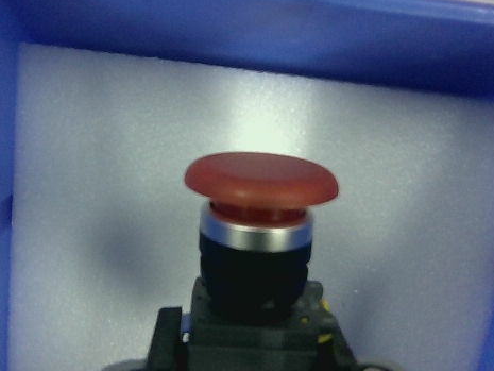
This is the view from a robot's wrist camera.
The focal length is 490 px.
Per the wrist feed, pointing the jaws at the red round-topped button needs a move up.
